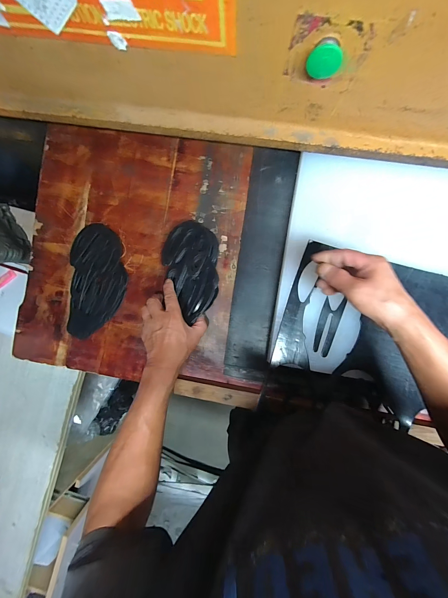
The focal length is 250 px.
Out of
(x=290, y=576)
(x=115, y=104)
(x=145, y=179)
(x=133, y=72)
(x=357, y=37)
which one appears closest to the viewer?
(x=290, y=576)

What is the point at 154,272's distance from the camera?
52.0 cm

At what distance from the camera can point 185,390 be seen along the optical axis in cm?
49.6

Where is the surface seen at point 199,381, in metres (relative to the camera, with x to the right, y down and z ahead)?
(-0.051, 0.173, 0.518)

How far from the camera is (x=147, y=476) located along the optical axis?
0.347 m

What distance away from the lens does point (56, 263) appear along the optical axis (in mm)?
534

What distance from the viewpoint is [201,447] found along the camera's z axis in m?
1.346

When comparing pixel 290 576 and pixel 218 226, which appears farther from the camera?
pixel 218 226

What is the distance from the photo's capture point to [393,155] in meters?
0.414

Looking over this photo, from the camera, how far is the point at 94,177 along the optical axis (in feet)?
1.717

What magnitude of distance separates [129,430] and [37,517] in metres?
0.638

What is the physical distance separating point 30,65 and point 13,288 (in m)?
0.518

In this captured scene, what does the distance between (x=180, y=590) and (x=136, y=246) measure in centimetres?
49.8

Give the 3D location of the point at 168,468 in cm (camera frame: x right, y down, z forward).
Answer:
(-27.9, 85.1, 124.0)

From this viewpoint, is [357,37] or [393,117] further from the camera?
[393,117]

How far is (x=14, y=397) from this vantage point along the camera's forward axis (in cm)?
67.9

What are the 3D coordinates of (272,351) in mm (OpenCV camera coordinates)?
(93, 102, 476)

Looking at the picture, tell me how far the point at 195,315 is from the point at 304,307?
8.23 inches

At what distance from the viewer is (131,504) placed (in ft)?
1.061

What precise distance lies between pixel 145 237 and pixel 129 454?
1.289ft

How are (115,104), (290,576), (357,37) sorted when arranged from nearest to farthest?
(290,576), (357,37), (115,104)

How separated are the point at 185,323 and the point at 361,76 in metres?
0.433

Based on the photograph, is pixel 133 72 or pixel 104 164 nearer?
pixel 133 72
